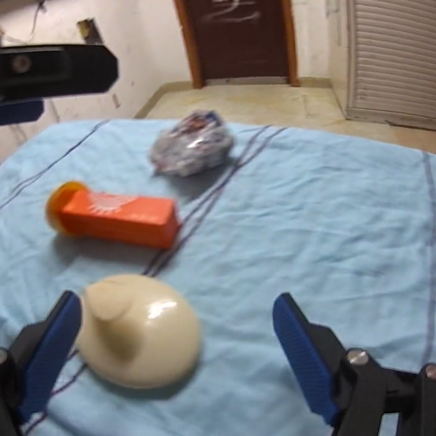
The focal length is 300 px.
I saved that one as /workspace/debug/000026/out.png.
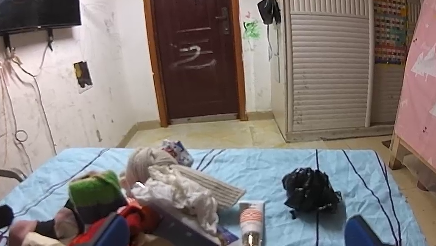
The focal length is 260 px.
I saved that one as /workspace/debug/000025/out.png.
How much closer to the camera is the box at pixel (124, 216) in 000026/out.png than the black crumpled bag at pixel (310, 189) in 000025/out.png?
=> 7.2 cm.
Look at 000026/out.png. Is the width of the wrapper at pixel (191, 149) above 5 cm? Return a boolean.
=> True
